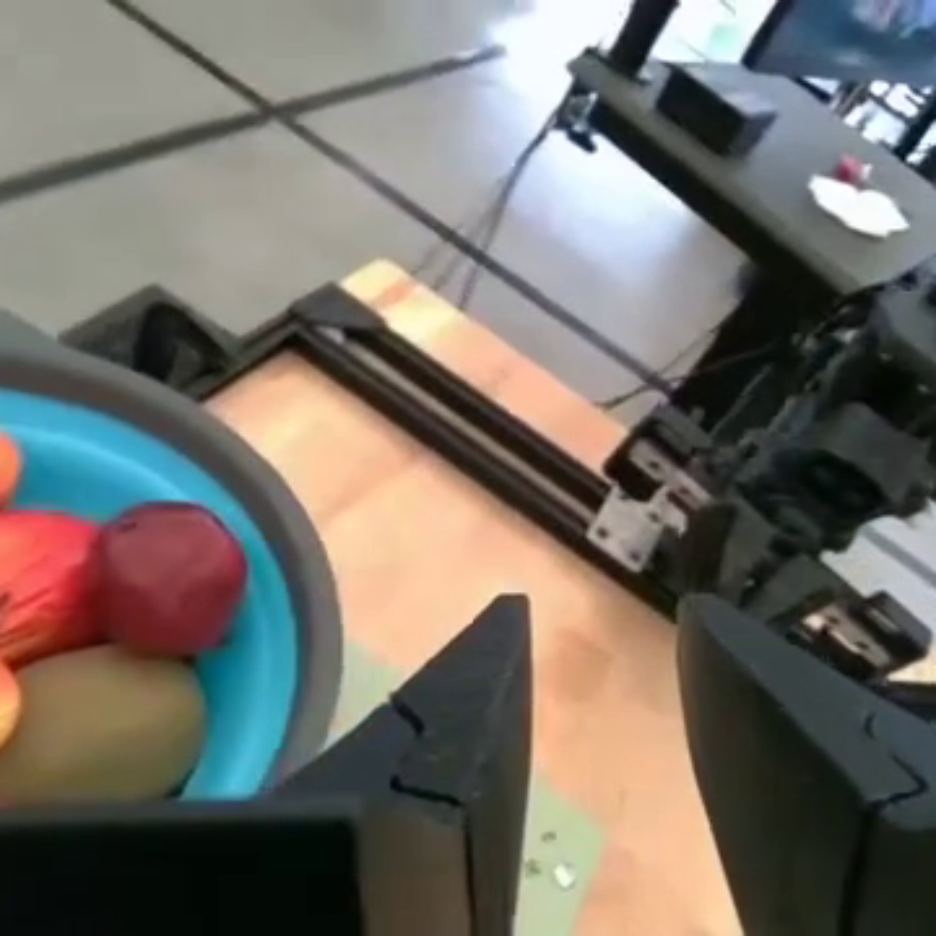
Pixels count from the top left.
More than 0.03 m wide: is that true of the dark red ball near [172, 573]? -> Yes.
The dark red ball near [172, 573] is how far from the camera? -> The dark red ball near [172, 573] has a depth from the camera of 0.243 m.
